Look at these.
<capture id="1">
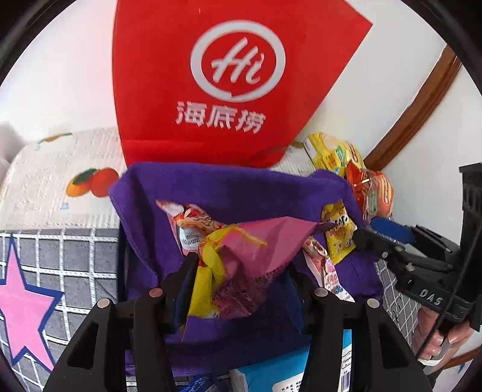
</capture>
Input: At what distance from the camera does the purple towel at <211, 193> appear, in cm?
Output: around 21.4cm
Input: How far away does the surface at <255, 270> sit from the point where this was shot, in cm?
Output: around 9.0cm
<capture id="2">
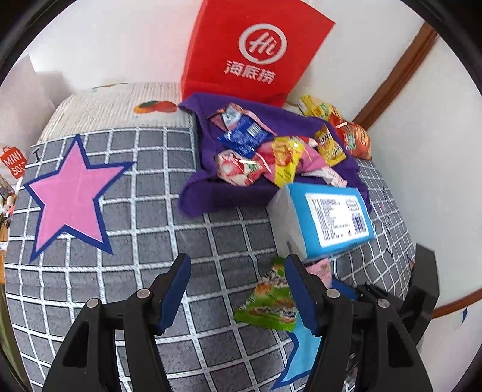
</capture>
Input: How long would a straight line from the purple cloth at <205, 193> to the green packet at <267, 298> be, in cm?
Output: around 12.3cm
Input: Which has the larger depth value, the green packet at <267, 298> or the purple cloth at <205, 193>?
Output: the purple cloth
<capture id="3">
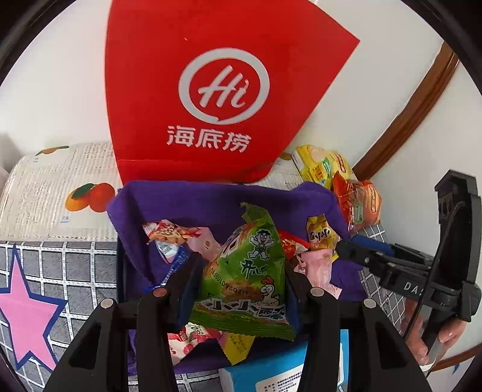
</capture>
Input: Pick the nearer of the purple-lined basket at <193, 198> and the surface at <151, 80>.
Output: the surface at <151, 80>
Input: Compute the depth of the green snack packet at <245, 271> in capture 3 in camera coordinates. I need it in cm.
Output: around 8.5cm
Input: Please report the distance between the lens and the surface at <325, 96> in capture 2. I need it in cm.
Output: around 48.3cm
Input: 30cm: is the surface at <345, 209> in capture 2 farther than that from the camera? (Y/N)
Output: N
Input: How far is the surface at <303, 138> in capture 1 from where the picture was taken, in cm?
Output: around 38.4cm
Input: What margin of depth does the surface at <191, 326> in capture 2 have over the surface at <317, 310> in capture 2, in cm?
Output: around 8.5cm
